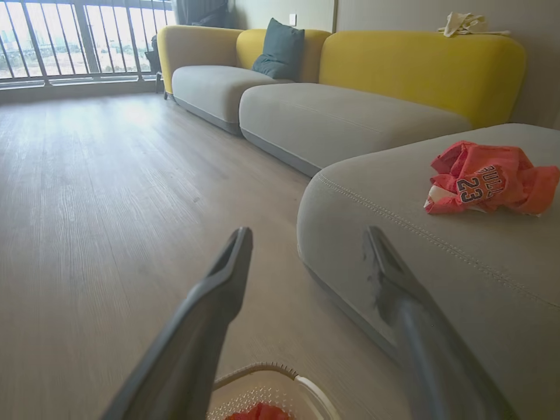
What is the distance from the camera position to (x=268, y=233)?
0.988 meters

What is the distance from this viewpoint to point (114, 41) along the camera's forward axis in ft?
9.719

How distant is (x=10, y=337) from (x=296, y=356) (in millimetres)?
620

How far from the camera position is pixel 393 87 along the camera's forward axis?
1.384 m

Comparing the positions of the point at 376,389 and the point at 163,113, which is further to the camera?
the point at 163,113

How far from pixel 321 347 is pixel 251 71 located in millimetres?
1868

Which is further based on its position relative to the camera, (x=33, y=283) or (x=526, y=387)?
(x=33, y=283)

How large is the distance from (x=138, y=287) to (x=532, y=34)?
1.765 meters

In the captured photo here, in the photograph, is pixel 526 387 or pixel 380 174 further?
pixel 380 174

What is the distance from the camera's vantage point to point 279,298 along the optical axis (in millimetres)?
750

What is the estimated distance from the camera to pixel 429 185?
48.8 cm

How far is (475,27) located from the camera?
1117 millimetres

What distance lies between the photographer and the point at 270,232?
0.994 meters

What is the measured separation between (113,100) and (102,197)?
6.440ft

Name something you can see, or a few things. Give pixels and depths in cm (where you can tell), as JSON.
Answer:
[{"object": "jersey", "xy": [490, 181], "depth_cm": 37.9}, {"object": "teal pillow", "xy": [282, 49], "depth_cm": 180.7}, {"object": "red garment", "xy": [259, 413]}, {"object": "seat", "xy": [469, 274], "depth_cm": 35.8}]

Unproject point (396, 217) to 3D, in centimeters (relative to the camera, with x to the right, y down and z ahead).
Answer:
(19.2, 1.2, 45.9)

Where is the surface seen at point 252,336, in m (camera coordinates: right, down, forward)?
(-0.059, 0.281, 0.655)

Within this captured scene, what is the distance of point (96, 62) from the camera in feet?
9.729
